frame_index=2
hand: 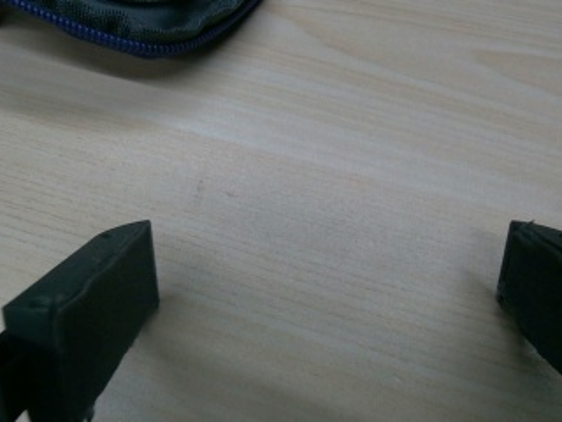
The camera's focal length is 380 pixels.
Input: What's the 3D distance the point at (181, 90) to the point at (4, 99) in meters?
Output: 0.06 m
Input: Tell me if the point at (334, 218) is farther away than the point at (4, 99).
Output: no
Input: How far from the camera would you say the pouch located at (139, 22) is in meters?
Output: 0.12 m
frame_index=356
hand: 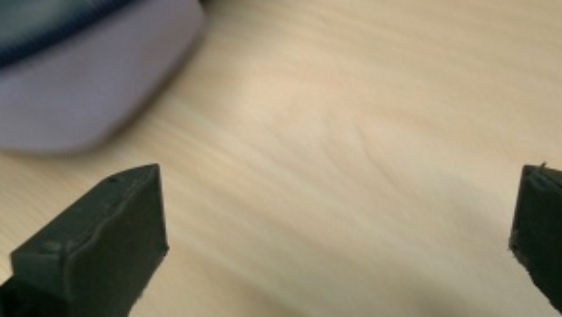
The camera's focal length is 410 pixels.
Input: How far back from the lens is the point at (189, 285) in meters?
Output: 0.13 m
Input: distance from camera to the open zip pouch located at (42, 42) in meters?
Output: 0.12 m
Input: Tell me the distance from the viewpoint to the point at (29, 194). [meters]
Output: 0.16 m
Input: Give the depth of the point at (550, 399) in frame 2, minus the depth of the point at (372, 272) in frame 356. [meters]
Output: -0.04 m
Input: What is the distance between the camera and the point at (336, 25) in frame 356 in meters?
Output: 0.18 m
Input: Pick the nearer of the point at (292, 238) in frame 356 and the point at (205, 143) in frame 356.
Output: the point at (292, 238) in frame 356
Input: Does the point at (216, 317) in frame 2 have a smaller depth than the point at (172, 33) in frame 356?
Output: yes
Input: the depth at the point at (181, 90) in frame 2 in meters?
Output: 0.14 m
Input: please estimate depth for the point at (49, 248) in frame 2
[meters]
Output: 0.11 m
